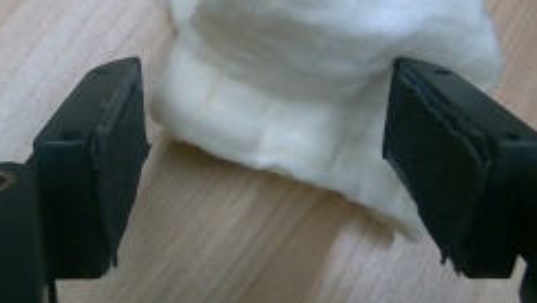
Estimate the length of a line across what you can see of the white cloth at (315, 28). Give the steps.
Actual size ≈ 7.5 cm
Edges: (172, 15), (495, 45)
Apparent size = sqrt((495 - 172)^2 + (45 - 15)^2) = 324 px
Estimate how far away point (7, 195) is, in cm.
6.4
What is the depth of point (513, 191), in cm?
6.5
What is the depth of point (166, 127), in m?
0.099
